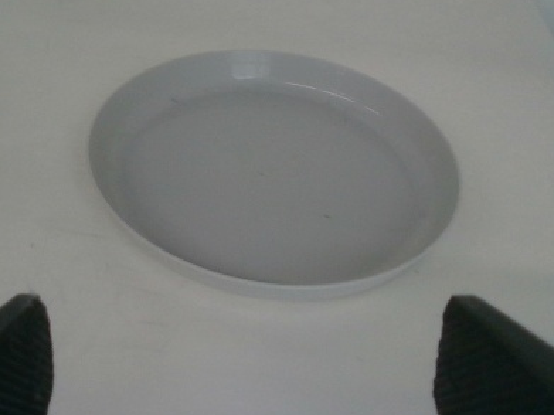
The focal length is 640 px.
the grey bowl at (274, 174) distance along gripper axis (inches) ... 8.1
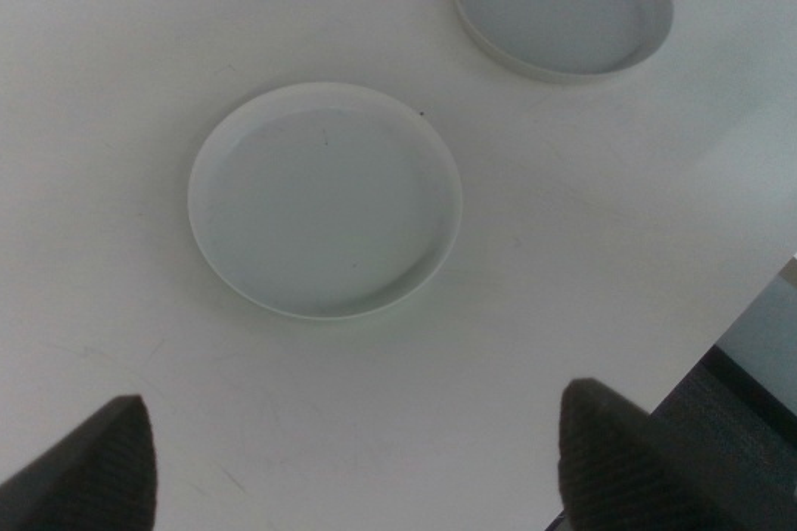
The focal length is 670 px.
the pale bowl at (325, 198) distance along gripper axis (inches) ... 14.1
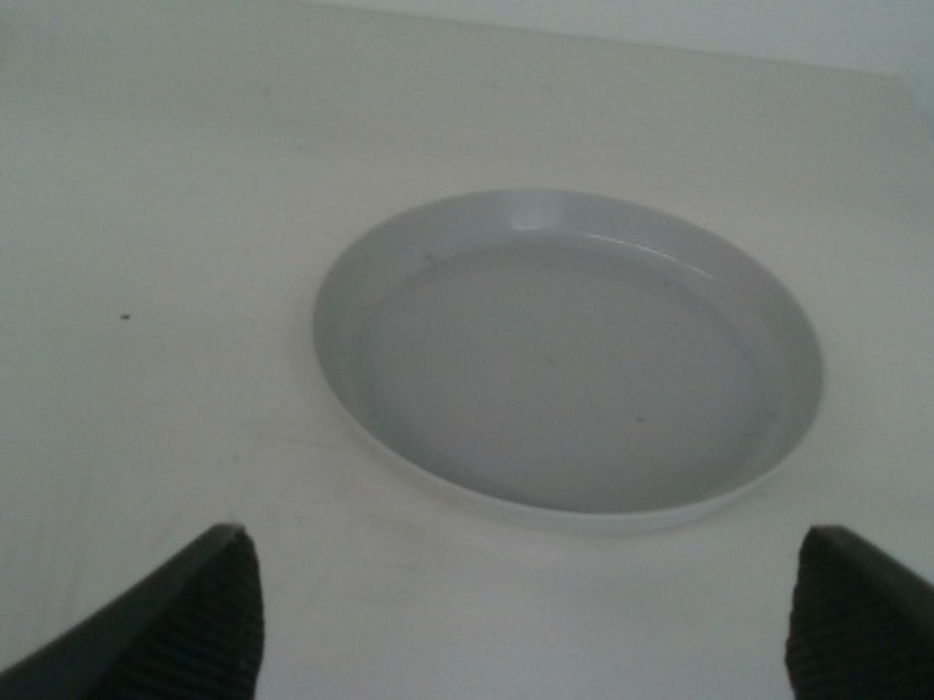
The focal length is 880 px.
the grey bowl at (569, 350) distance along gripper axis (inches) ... 8.3
